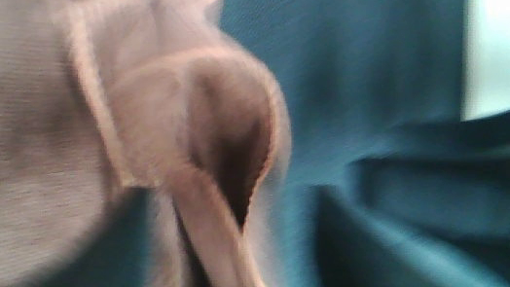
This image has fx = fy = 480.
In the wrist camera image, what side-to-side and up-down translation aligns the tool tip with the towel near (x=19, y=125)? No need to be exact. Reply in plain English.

3 inches to the left and 0 inches up.

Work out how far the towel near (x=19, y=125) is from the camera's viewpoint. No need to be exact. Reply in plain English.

That's 6 inches.

